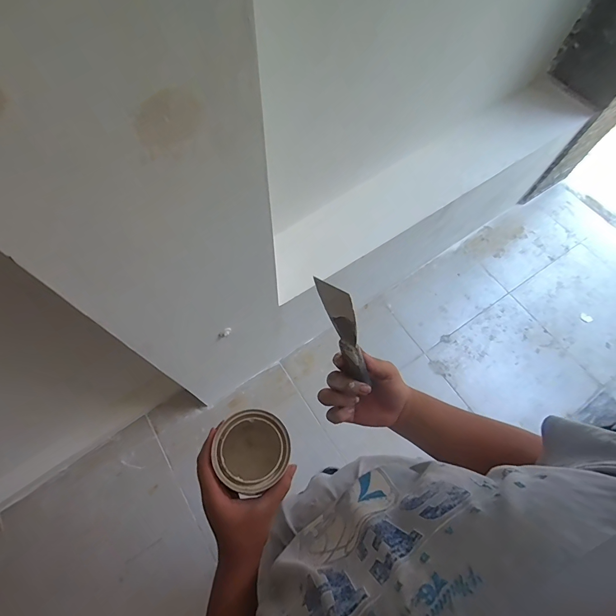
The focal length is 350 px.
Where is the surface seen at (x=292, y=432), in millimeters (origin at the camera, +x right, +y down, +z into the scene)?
(-67, 553, 1571)

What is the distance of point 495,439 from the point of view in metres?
0.457

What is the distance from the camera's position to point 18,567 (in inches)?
51.40

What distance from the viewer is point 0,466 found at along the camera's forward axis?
4.565 feet

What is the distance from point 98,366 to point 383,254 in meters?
1.408

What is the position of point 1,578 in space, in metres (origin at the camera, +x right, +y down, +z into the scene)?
(-1.115, 0.982, 1.284)

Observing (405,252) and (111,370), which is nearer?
(111,370)

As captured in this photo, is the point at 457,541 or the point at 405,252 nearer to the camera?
the point at 457,541

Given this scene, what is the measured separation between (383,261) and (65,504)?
68.71 inches

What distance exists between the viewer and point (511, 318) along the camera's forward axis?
1767 millimetres

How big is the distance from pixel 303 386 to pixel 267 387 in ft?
0.582

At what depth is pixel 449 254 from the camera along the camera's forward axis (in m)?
1.960

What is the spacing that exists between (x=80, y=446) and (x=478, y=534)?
167.8cm

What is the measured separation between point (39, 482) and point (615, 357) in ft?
8.370

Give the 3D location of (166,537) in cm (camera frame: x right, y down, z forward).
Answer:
(-54.9, 88.8, 137.0)

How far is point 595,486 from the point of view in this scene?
0.249 metres

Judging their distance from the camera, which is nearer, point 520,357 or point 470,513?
point 470,513

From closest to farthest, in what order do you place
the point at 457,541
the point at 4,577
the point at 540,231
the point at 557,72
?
the point at 457,541 < the point at 4,577 < the point at 557,72 < the point at 540,231

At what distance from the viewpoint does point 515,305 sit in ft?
5.955

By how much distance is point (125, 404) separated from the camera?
1.499 metres

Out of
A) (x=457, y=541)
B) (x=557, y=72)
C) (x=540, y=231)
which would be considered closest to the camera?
(x=457, y=541)

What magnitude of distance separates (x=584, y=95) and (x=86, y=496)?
277.1 centimetres

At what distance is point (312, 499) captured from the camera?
1.560 feet
